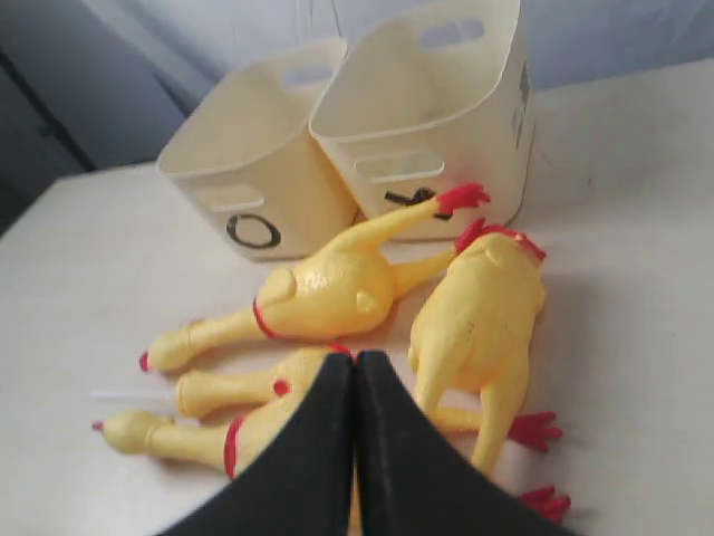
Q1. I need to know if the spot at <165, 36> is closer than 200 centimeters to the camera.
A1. yes

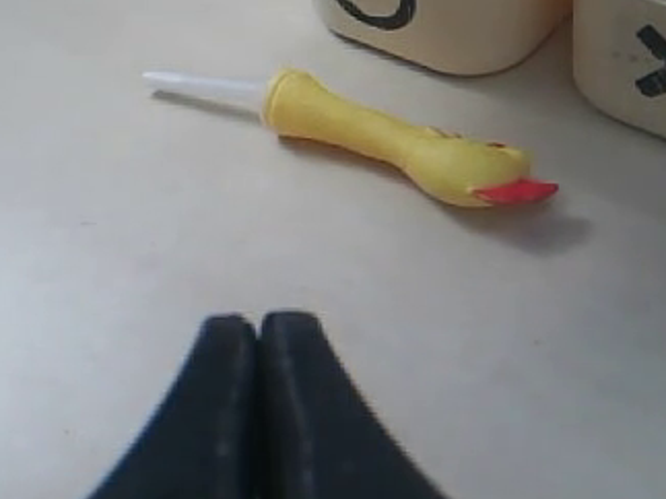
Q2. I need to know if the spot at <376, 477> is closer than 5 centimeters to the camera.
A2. no

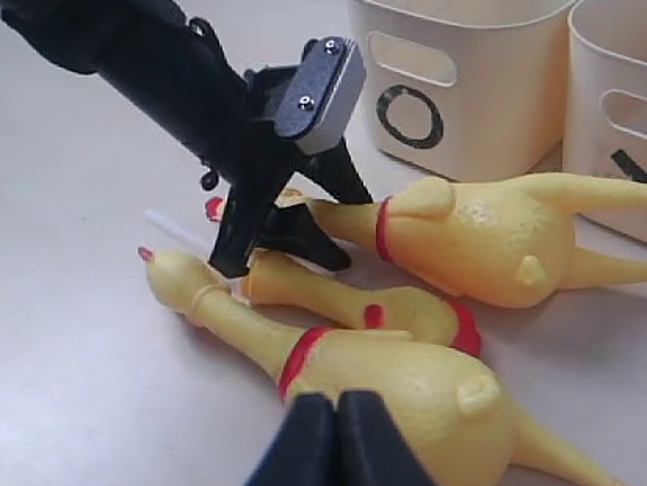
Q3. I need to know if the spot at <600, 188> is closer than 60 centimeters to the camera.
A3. yes

